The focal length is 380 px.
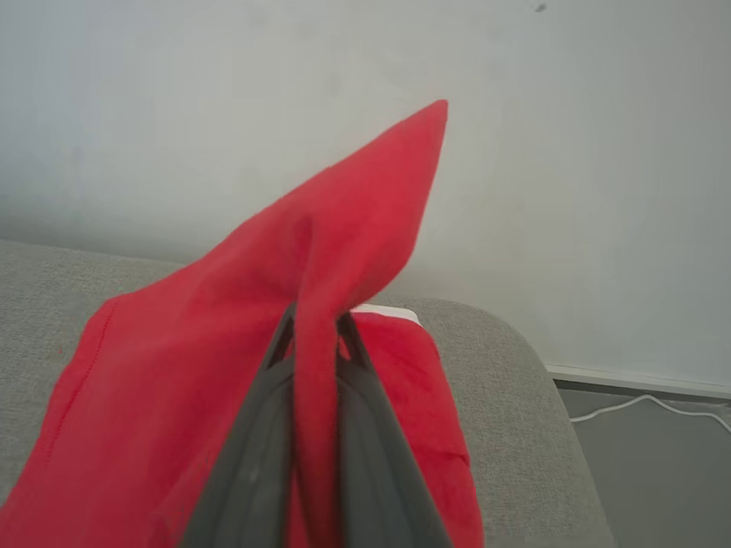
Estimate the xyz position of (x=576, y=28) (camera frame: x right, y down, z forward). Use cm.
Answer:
(15.4, -17.9, 28.1)

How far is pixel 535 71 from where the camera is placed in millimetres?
299

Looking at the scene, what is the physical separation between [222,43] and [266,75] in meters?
0.040

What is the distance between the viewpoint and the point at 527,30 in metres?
0.277

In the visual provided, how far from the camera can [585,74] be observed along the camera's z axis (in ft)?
1.008

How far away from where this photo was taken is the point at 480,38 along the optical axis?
282 mm

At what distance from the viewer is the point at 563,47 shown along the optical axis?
0.945 feet

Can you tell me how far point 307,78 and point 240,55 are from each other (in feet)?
0.182

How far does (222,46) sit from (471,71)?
0.639ft

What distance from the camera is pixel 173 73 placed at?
294mm

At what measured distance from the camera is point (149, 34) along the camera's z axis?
0.874 feet

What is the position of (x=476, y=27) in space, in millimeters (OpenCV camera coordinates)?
(80, -180, 276)

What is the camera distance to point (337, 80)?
30.4 cm

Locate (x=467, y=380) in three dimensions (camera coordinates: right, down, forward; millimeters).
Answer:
(77, 81, 294)

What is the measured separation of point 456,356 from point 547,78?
23.2cm

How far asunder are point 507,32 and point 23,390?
1.221 ft

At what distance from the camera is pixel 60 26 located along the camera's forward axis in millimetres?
251

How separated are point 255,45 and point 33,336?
0.252m
